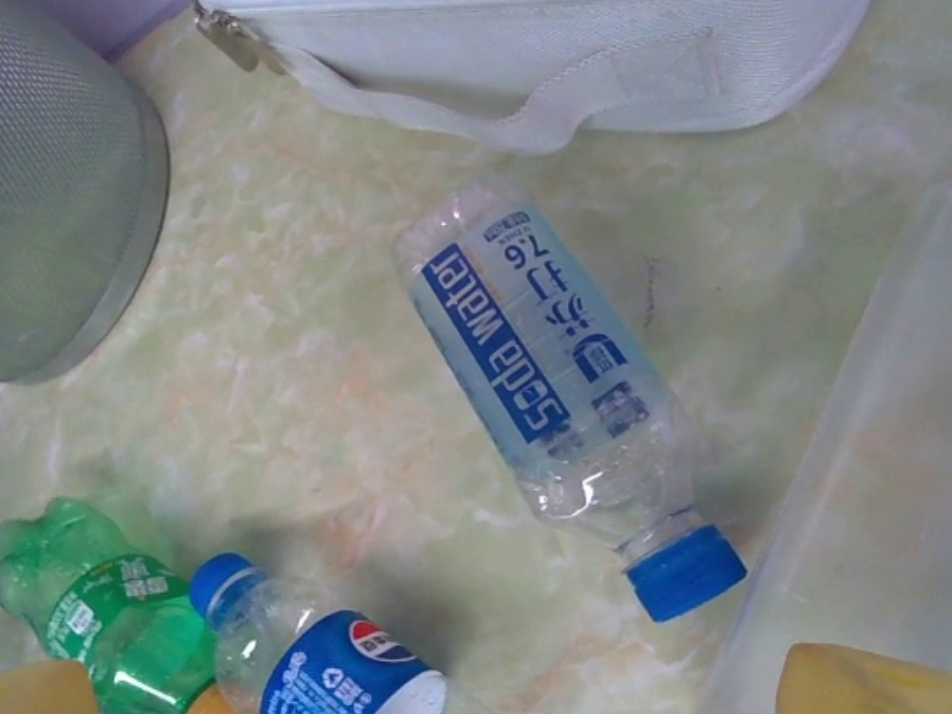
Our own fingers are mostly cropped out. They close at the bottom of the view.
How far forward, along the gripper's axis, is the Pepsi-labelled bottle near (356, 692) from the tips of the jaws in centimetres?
10.0

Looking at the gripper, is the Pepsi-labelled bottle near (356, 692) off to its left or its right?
left

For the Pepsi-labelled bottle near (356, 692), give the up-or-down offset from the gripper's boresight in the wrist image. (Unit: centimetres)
down by 10.6

